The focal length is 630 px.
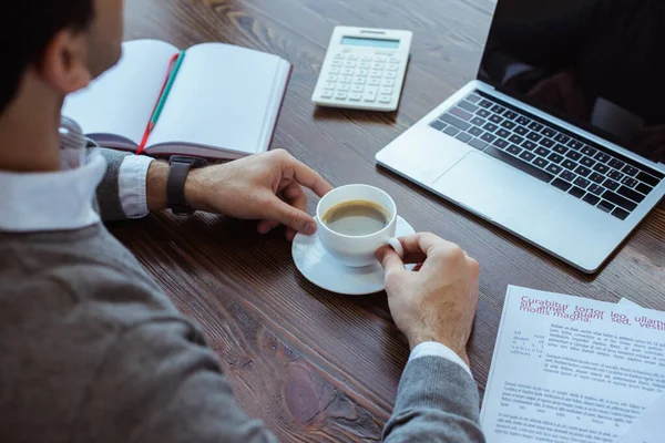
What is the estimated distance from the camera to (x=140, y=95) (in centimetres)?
113

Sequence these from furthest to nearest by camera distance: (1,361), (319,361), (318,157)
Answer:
(318,157), (319,361), (1,361)

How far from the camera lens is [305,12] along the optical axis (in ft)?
4.58

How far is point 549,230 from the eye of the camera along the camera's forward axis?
3.00 ft

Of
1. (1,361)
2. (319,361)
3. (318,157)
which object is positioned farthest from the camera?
(318,157)

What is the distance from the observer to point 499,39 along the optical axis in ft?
3.56

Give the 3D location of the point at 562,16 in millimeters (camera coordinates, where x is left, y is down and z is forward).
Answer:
(-366, -327, 1009)

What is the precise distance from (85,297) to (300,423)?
30 cm

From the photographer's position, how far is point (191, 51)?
4.06 ft

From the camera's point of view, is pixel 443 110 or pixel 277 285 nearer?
pixel 277 285

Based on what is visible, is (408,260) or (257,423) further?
(408,260)

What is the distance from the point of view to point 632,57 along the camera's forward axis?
3.14 ft

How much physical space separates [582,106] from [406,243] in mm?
401

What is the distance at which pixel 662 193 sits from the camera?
3.13 ft

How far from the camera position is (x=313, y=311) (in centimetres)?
85

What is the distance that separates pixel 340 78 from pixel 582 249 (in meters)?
0.54

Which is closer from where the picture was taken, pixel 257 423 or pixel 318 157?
pixel 257 423

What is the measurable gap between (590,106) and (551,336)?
422 millimetres

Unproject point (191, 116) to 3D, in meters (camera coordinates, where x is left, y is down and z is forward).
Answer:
(0.24, -0.18, 1.09)

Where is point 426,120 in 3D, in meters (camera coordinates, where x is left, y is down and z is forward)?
(-0.16, -0.18, 1.11)

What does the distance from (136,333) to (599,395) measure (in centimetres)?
52

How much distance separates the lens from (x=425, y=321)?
778 mm

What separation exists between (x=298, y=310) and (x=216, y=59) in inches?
22.9
